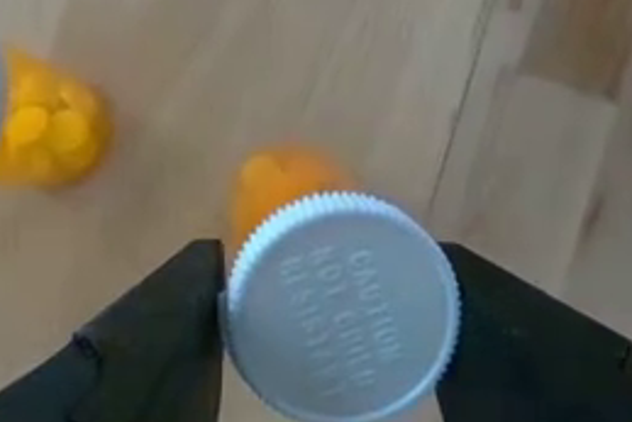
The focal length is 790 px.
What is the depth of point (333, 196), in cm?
9.0
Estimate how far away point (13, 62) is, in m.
0.138
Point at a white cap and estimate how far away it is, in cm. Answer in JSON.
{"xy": [340, 306], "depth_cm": 8.9}
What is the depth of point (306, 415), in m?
0.090
